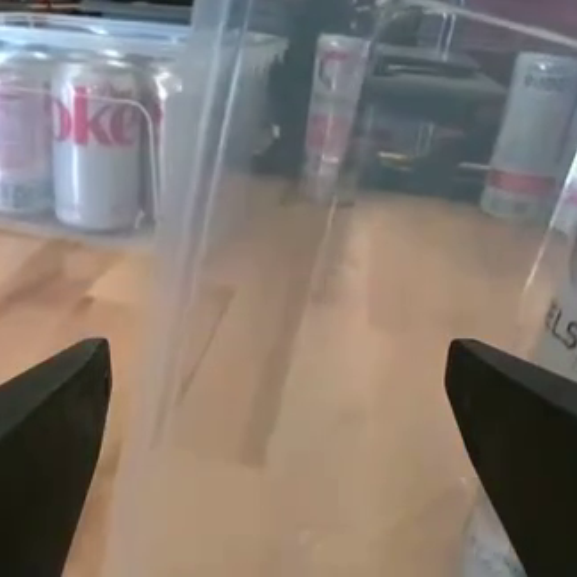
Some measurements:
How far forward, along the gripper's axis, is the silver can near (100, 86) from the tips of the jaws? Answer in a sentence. The remaining forward travel before the fingers are even with the silver can near (100, 86) is 0.284 metres.
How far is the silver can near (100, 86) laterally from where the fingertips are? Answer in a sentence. The TCP must translate sideways to align with the silver can near (100, 86), by 0.093 metres to the left.
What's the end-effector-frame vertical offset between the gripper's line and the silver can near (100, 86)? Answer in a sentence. In the end effector's frame, the silver can near (100, 86)'s up/down displacement from the approach line is 0.035 metres up.
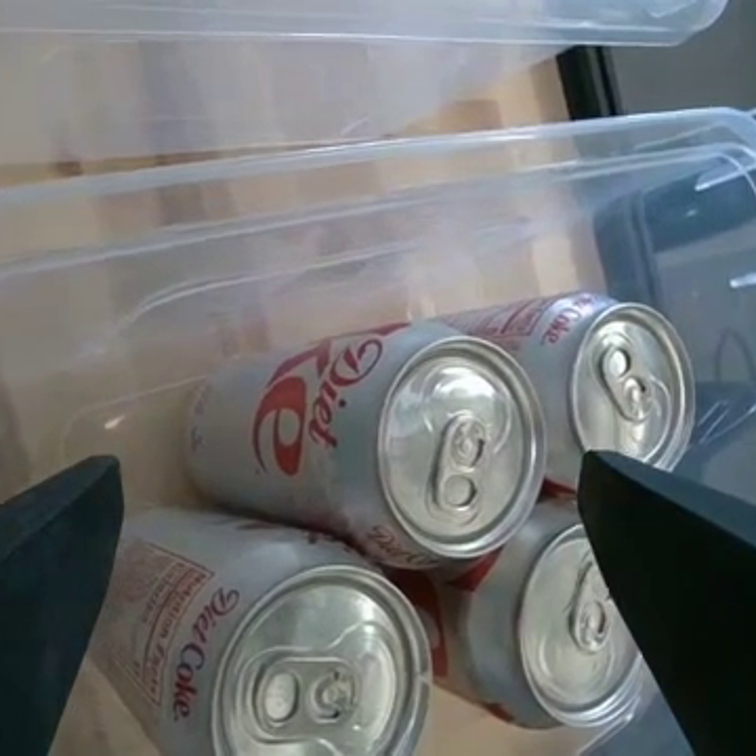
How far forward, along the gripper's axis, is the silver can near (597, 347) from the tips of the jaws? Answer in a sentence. The remaining forward travel before the fingers are even with the silver can near (597, 347) is 0.091 metres.
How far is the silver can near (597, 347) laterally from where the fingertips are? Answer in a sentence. The TCP must translate sideways to align with the silver can near (597, 347), by 0.074 metres to the right.
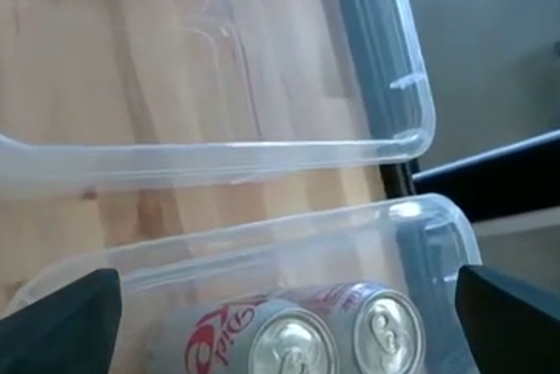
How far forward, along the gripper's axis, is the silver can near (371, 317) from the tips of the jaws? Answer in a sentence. The remaining forward travel before the fingers are even with the silver can near (371, 317) is 0.139 metres.
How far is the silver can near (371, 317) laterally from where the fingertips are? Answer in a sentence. The TCP must translate sideways to align with the silver can near (371, 317), by 0.053 metres to the right.
